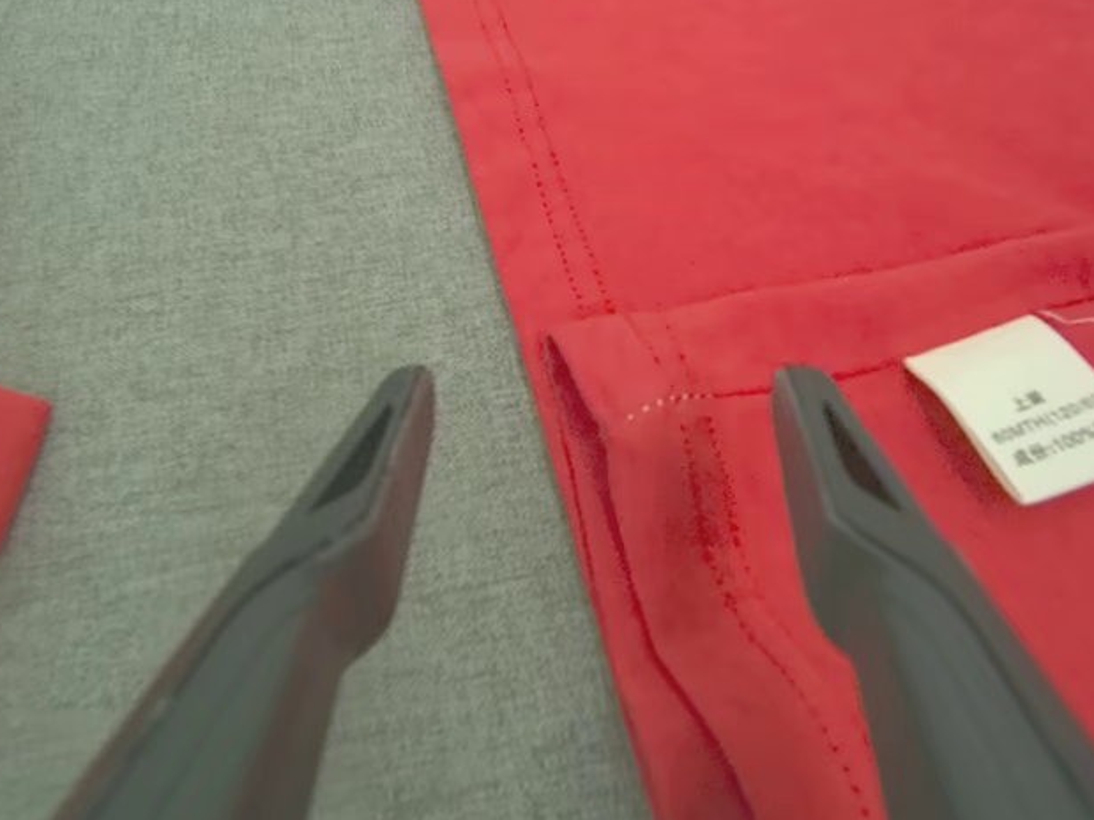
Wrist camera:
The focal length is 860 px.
width of the small white care label at column 1056, row 432 in scene: 3 cm
